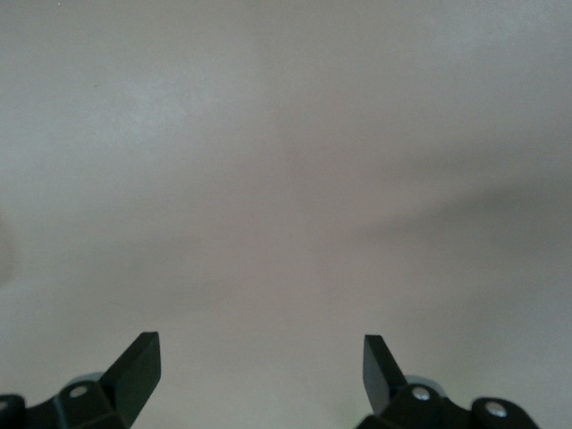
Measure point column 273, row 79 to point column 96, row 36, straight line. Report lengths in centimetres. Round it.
23 cm
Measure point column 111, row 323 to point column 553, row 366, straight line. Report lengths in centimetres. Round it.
70 cm
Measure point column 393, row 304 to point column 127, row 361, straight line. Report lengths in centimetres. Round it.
45 cm
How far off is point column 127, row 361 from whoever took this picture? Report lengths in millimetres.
123 mm
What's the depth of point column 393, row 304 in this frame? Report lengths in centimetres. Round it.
52 cm
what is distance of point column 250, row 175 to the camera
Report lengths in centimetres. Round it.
47 cm
